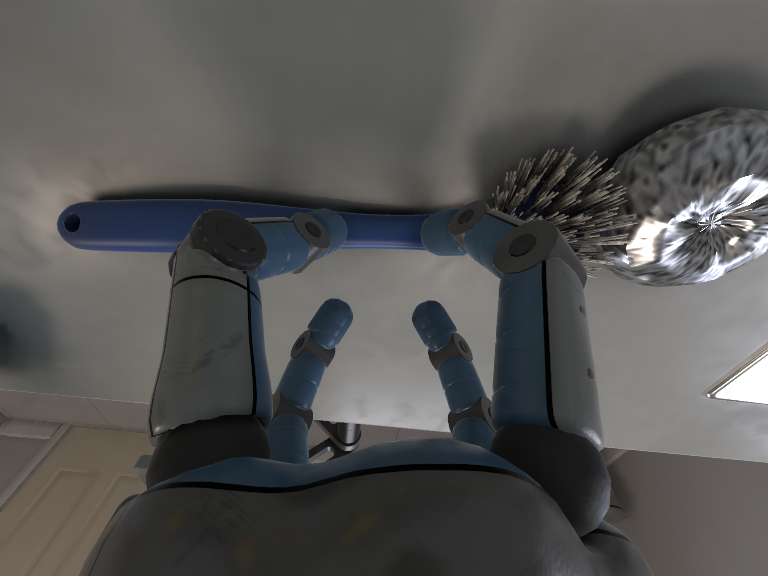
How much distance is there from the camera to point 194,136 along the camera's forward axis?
135 mm

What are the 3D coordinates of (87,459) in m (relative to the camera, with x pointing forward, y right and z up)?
(1.852, -1.770, -1.024)

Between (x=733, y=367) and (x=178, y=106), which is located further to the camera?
(x=733, y=367)

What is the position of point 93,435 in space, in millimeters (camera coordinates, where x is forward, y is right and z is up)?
(1957, -1833, -931)

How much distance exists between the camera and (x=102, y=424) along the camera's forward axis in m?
1.97

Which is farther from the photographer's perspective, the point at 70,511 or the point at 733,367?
the point at 70,511

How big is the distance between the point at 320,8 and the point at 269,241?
0.303ft

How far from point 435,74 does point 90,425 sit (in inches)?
111.49

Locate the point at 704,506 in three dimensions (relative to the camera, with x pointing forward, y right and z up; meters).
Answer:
(1.325, 1.369, -0.933)

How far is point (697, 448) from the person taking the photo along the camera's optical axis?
285mm

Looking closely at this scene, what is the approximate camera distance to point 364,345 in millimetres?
215

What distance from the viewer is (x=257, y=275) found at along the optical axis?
0.07 meters

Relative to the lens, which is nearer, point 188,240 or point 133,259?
point 188,240

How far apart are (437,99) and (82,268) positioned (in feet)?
0.71

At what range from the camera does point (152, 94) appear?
12.5cm

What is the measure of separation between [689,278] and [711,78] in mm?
76

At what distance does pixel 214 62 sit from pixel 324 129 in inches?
1.79

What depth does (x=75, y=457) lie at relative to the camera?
1853 mm

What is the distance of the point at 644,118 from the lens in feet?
0.41

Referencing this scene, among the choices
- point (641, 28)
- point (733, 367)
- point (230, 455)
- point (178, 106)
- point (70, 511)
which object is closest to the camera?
point (230, 455)

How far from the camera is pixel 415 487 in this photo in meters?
0.03

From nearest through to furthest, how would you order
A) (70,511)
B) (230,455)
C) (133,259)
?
1. (230,455)
2. (133,259)
3. (70,511)

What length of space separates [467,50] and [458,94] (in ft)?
0.04
